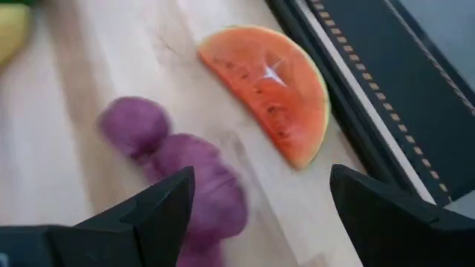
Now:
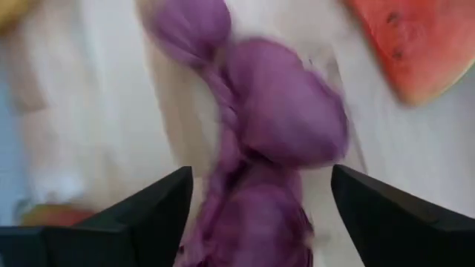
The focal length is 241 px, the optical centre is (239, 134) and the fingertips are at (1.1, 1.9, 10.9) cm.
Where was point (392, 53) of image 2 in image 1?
[277, 132]
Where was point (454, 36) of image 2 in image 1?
[309, 119]
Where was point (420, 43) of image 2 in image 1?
[292, 124]
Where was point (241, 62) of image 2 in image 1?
[170, 154]
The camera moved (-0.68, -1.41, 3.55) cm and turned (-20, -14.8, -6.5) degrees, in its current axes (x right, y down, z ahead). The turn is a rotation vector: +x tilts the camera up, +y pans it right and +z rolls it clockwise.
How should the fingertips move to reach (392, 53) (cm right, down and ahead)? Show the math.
In image 1: (277, 132)
Lens distortion: small
Without the rotation = (277, 132) rotated by (20, 14.8, 6.5) degrees = (356, 49)
Disparity in x = 356 - 392 = -36 px
Pixels from centre = 356 - 239 = 117 px
Depth = (focal length · move right - pixels from centre · move ahead) / disparity = (241 · (-0.68) - 117 · 3.55) / (-36) = (-163.88 - 415.35) / (-36) = -579.23 / (-36) = 16.1 cm
Right of the camera = (x - centre x) · depth / focal length = (392 - 239) · 16.1 / 241 = 10.2 cm
Down from the camera = (y - centre y) · depth / focal length = (53 - 134) · 16.1 / 241 = -5.4 cm
From the fingertips = (right, down, depth) - fingertips = (10.2, -5.4, 16.1) - (1.1, 1.9, 10.9) = (9.1, -7.3, 5.2) cm
If I closed now, would that point be between the fingertips? no
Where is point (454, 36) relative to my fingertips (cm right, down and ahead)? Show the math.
In image 1: (309, 119)
Lens distortion: small
Without the rotation = (309, 119) rotated by (20, 14.8, 6.5) degrees = (402, 35)
Disparity in x = 402 - 454 = -52 px
Pixels from centre = 402 - 239 = 163 px
Depth = (focal length · move right - pixels from centre · move ahead) / disparity = (241 · (-0.68) - 163 · 3.55) / (-52) = (-163.88 - 578.65) / (-52) = -742.53 / (-52) = 14.3 cm
Right of the camera ≈ 12.9 cm
Down from the camera ≈ -5.9 cm
From the fingertips = (right, down, depth) - fingertips = (12.9, -5.9, 14.3) - (1.1, 1.9, 10.9) = (11.8, -7.8, 3.4) cm
If I closed now, would that point be between the fingertips? no
